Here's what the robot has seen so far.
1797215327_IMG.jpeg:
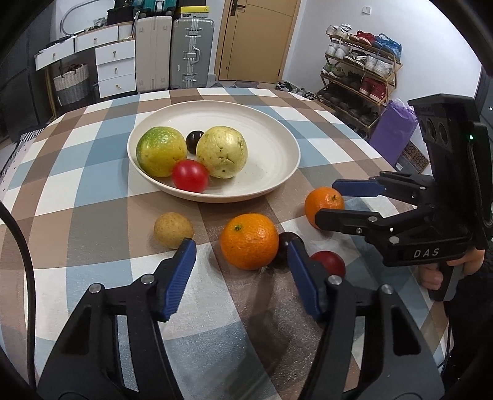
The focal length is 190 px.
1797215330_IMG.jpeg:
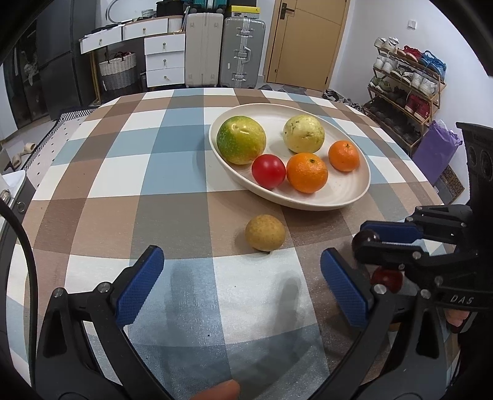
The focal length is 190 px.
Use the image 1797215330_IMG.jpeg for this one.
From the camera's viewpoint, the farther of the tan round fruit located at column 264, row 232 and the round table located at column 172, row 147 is the round table.
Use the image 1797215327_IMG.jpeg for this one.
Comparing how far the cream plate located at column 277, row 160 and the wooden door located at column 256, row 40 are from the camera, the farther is the wooden door.
